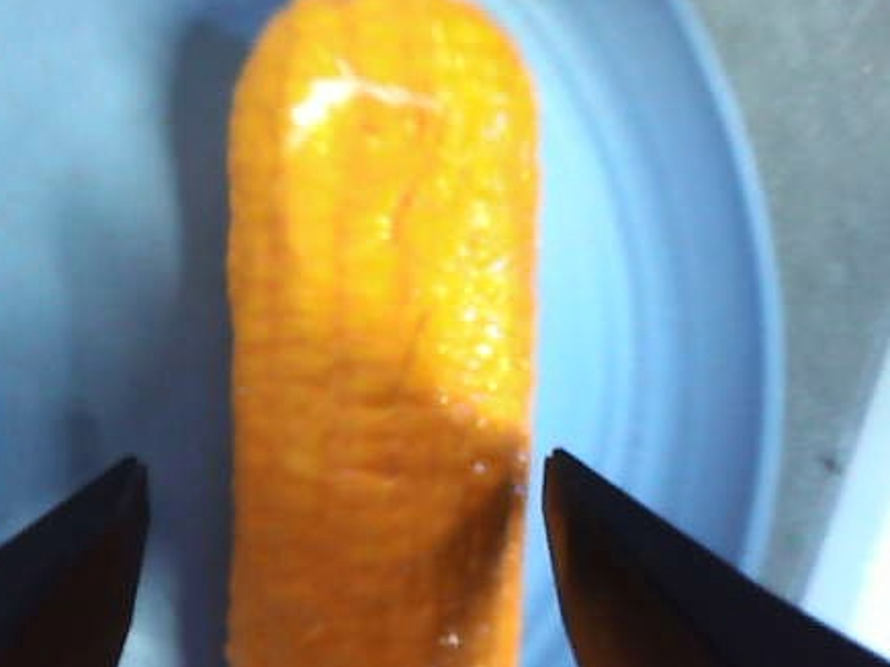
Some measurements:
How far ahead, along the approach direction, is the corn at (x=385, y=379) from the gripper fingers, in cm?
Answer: approx. 0.7 centimetres
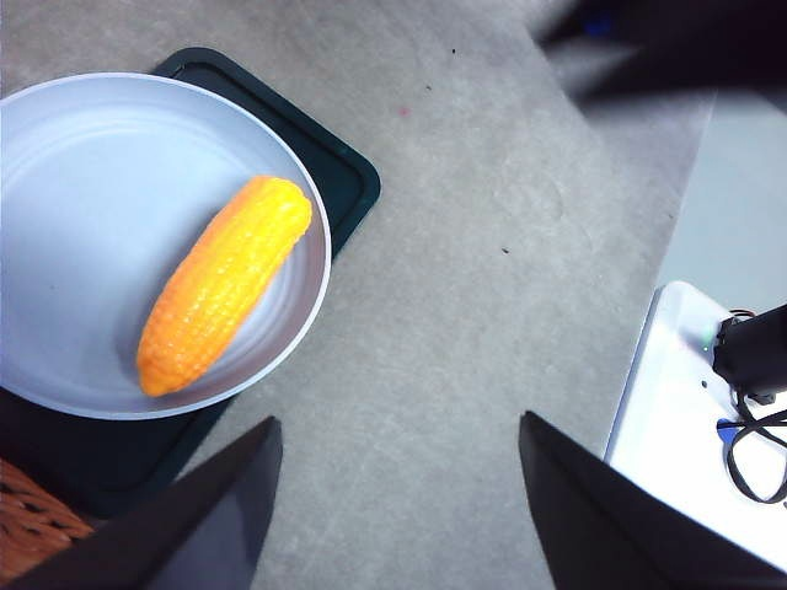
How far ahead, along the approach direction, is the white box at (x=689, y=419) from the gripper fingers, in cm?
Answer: approx. 26.3 centimetres
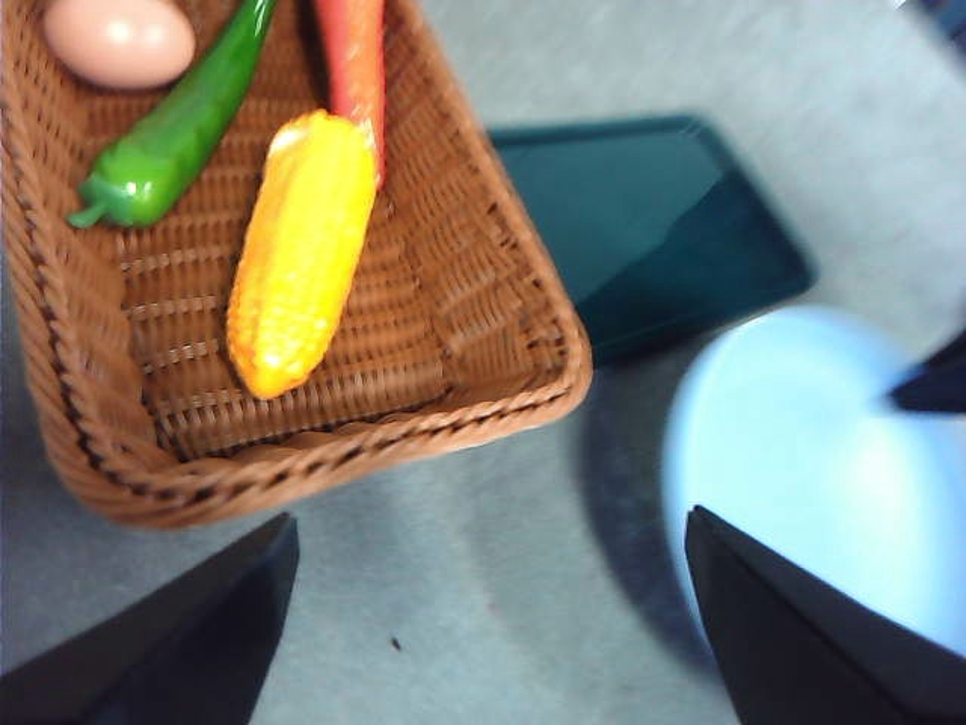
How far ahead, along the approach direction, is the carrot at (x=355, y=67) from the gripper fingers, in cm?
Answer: approx. 26.3 centimetres
